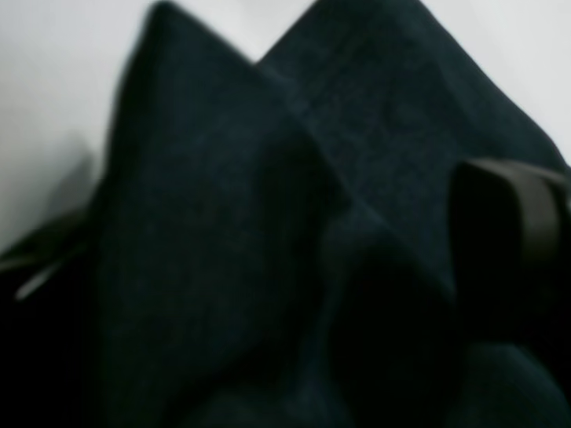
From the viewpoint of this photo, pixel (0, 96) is 10.2 cm away.
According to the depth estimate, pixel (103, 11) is 11.2 cm from the camera.
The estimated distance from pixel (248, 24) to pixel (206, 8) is 1.3 cm.
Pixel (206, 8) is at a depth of 12.0 cm.
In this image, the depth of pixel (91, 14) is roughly 11.1 cm.
